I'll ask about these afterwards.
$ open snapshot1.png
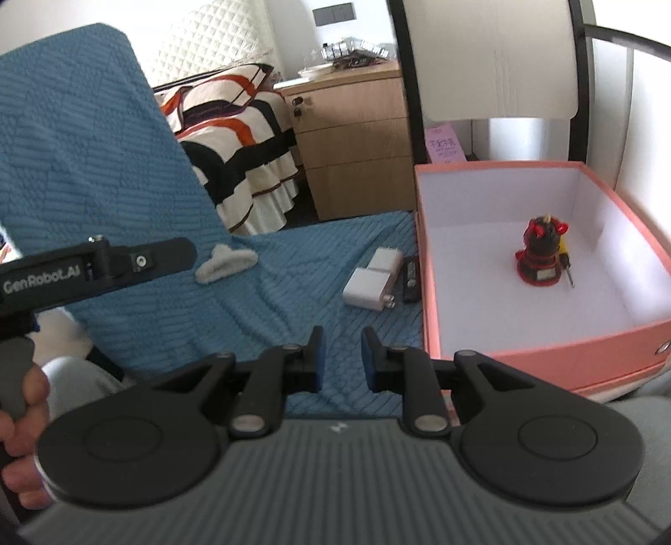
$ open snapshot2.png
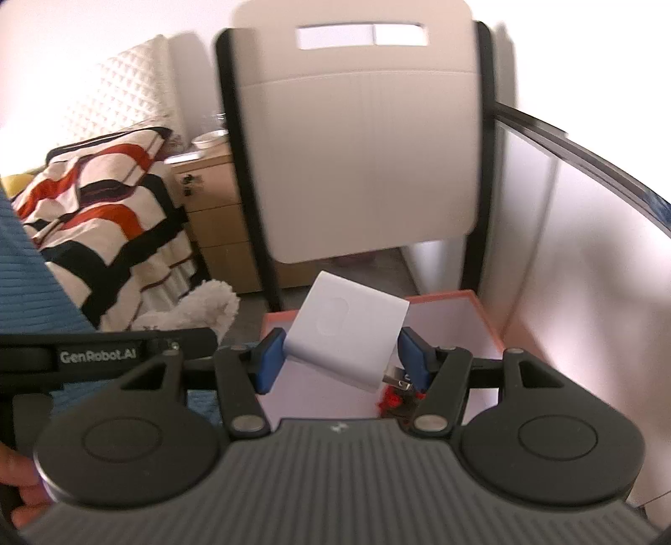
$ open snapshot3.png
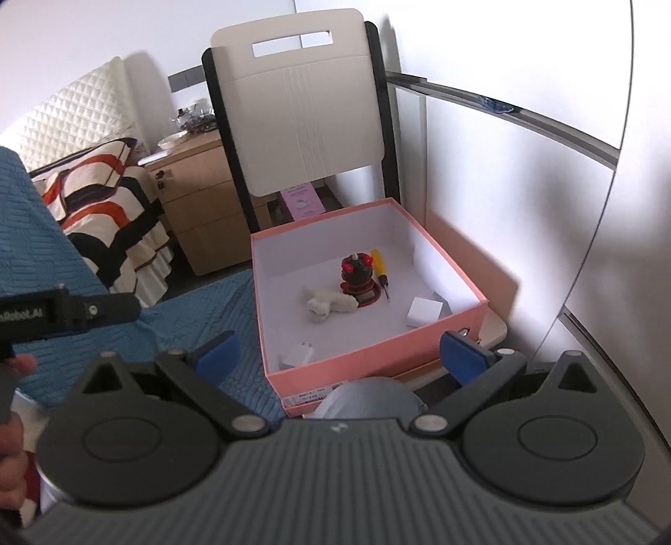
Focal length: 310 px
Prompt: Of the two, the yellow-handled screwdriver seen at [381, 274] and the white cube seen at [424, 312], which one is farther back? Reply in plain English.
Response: Given the yellow-handled screwdriver seen at [381, 274] and the white cube seen at [424, 312], the farther one from the lens is the yellow-handled screwdriver.

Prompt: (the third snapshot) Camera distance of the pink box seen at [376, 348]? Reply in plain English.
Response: The camera sees the pink box seen at [376, 348] at a depth of 14.1 inches.

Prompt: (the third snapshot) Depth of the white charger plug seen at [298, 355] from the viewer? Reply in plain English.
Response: The z-distance from the camera to the white charger plug seen at [298, 355] is 18.5 inches.

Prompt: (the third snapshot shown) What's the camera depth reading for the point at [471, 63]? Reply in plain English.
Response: The point at [471, 63] appears at a camera distance of 13.5 inches.

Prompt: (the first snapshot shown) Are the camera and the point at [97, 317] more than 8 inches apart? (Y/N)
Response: Y

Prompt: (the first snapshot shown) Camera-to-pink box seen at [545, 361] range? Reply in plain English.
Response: The pink box seen at [545, 361] has a depth from the camera of 7.7 inches.

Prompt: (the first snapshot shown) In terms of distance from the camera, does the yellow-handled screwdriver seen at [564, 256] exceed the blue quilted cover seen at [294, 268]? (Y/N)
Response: N

